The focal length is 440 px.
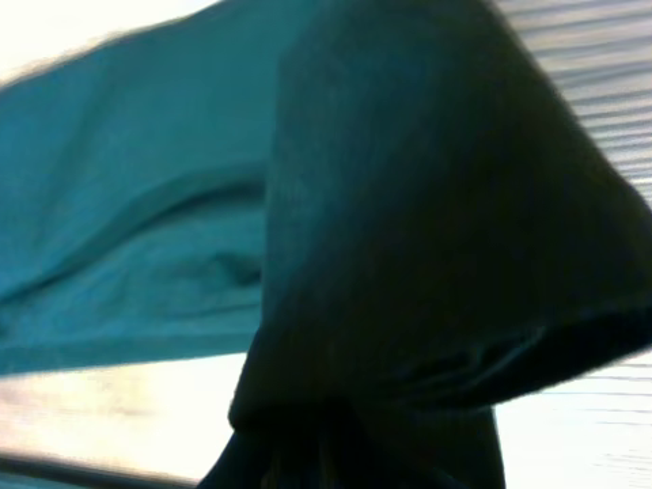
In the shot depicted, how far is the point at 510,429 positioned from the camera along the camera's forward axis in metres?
0.24

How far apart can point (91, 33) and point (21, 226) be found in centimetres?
12.1

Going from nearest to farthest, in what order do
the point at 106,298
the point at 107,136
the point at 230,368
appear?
the point at 107,136 < the point at 106,298 < the point at 230,368

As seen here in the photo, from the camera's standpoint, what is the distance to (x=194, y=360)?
0.899 ft

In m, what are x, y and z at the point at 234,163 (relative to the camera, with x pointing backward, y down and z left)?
(-0.189, -0.035, 0.040)

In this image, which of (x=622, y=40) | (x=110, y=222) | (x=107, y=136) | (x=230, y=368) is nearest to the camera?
(x=622, y=40)

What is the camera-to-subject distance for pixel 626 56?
0.465ft

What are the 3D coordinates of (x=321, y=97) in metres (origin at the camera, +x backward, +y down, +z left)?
(-0.161, -0.054, 0.002)

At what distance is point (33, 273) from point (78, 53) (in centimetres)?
13.8

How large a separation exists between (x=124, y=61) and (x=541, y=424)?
268 mm

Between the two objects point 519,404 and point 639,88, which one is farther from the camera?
point 519,404

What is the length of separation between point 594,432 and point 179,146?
24.8 cm

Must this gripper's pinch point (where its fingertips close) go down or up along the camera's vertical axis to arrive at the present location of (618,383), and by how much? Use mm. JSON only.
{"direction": "down", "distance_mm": 30}

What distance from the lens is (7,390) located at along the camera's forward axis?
361 mm

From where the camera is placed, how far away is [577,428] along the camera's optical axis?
0.766 feet

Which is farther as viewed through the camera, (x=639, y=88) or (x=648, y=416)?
(x=648, y=416)

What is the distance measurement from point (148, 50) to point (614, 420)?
0.27 m

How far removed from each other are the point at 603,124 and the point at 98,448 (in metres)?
0.43

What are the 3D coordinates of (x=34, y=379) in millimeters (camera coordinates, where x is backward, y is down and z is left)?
(-339, 109, 235)

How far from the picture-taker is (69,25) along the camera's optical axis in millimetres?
174

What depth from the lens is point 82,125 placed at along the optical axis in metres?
0.20

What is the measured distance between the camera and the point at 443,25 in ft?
0.47

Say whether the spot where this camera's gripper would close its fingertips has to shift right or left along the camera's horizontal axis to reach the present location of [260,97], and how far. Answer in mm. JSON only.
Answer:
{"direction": "left", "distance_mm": 20}

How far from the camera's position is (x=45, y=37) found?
17.9 cm

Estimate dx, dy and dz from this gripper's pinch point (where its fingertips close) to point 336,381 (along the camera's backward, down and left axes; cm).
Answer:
(-0.4, -0.4, -0.8)

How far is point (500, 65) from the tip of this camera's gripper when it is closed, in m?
0.12
